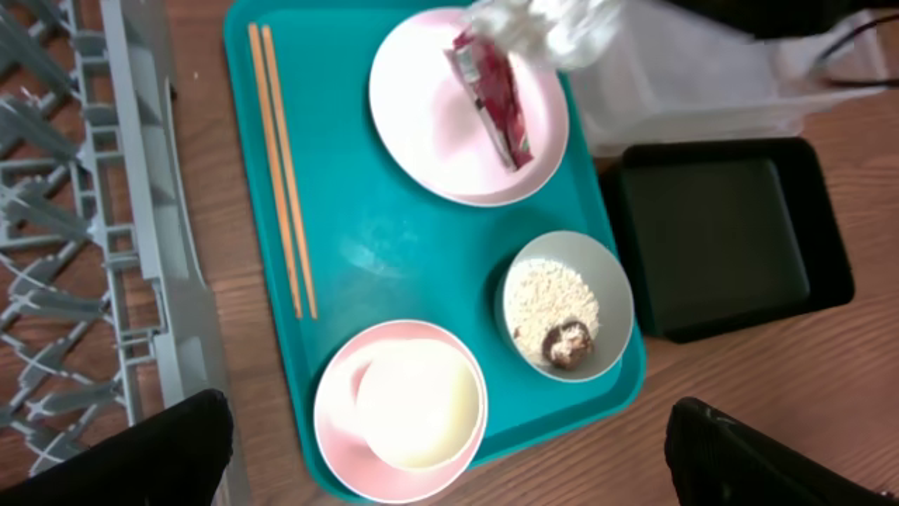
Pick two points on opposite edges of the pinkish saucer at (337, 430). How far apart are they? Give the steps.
Physical size: about 11.6 cm
Edges: (313, 411), (485, 411)
Size in the image = 485 - 313 = 172 px
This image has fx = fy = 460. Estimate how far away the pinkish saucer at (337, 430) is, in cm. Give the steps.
Depth = focal length * physical size / size in the image = 460 * 11.6 / 172 = 31.0 cm
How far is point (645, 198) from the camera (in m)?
0.466
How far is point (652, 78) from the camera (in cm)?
49.5
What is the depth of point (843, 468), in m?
0.483
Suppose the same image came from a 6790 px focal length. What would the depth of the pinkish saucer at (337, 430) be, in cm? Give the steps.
Depth = focal length * physical size / size in the image = 6790 * 11.6 / 172 = 457.9 cm
